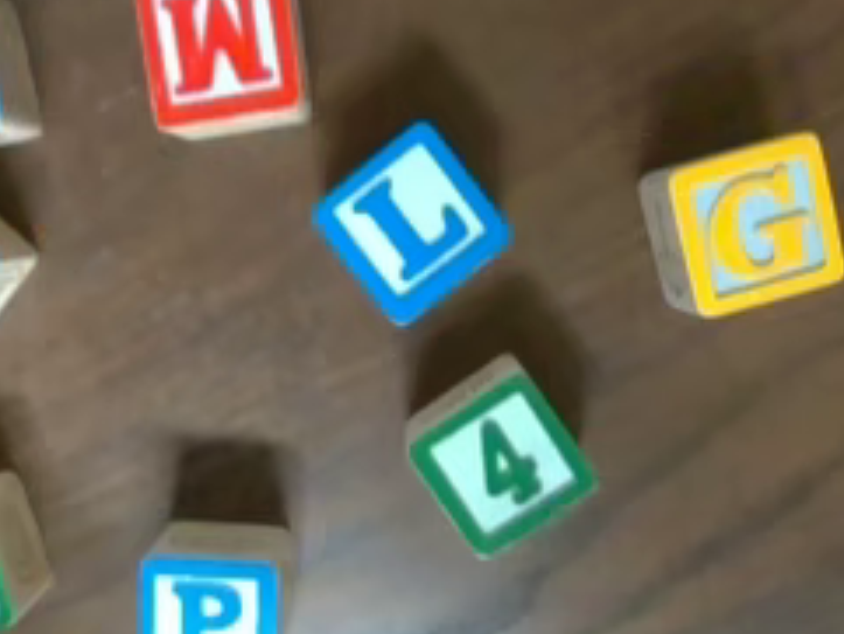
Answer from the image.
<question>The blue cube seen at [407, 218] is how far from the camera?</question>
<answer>22.9 cm</answer>
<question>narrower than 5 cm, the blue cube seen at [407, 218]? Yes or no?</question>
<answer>Yes</answer>
